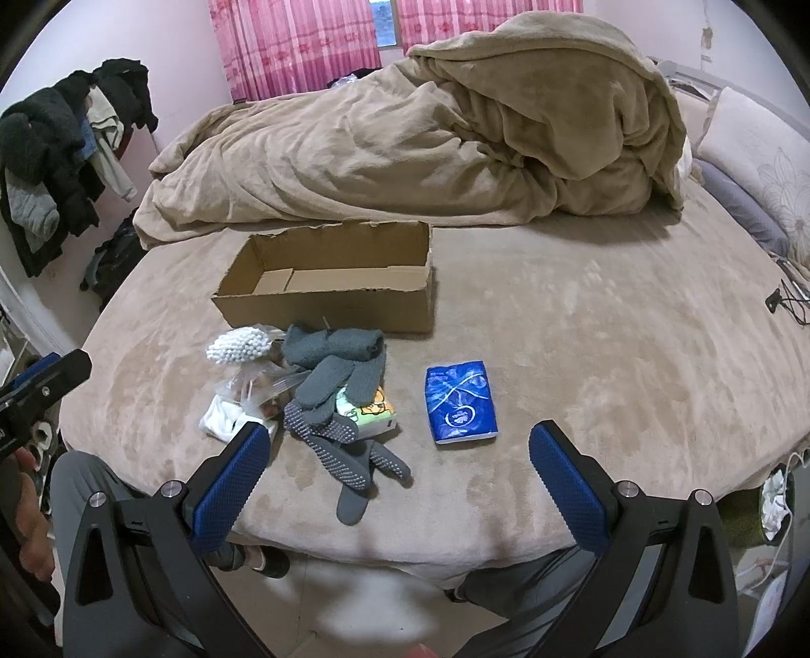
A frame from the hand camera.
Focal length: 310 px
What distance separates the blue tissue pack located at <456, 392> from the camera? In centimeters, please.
27.1 centimeters
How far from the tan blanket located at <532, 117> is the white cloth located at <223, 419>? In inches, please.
21.0 inches
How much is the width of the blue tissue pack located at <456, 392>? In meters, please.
0.057 meters
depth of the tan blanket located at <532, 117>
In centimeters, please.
33.4 centimeters
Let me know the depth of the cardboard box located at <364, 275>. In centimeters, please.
40.4 centimeters
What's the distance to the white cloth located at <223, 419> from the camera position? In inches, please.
10.4 inches
